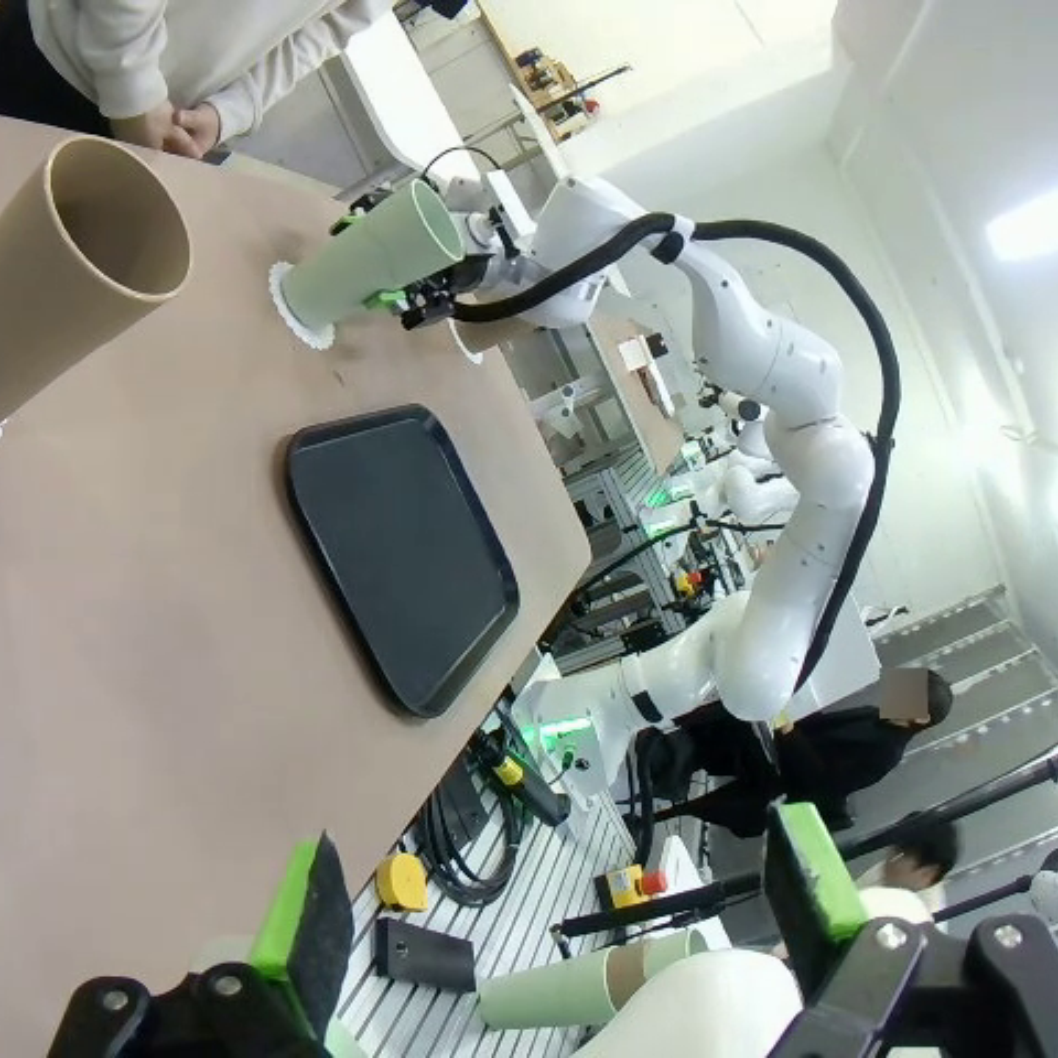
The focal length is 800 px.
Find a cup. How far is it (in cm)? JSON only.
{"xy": [397, 243], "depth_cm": 67.6}
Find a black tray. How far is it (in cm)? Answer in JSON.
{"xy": [393, 519], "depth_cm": 73.6}
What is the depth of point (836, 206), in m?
4.717
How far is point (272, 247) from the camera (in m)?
0.712
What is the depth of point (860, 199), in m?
4.680
